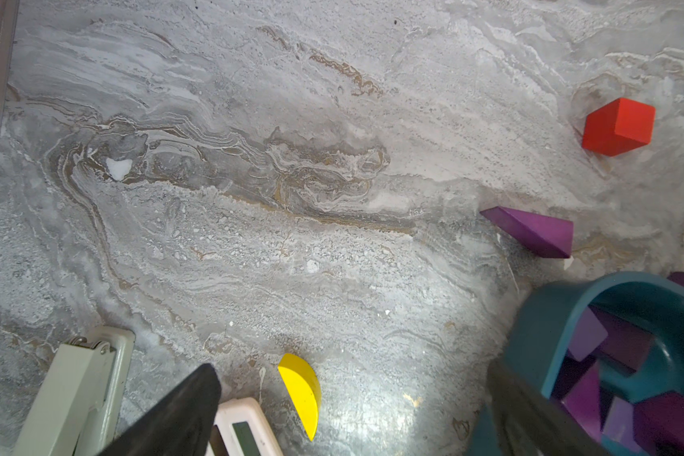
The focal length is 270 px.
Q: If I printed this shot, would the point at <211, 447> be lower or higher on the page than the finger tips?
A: In the shot, the point at <211, 447> appears lower than the finger tips.
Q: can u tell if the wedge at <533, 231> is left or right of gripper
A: Right, judging by the image.
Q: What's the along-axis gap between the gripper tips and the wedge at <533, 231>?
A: Approx. 4.4 in.
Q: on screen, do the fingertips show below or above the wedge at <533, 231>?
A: The fingertips appear below the wedge at <533, 231> in the frame.
